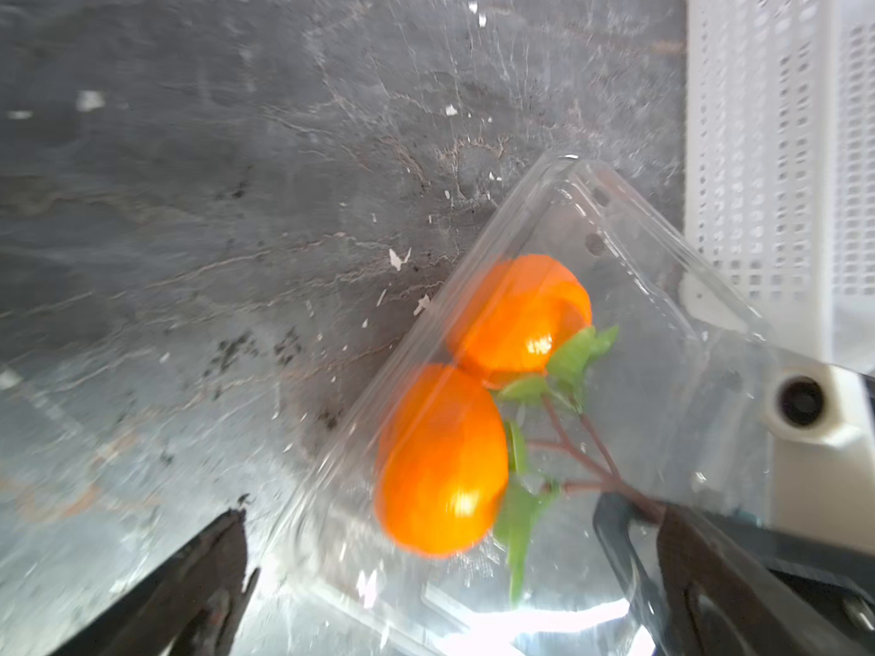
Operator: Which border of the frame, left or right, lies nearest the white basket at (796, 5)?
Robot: Right
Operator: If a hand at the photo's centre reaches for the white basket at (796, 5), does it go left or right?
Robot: Right
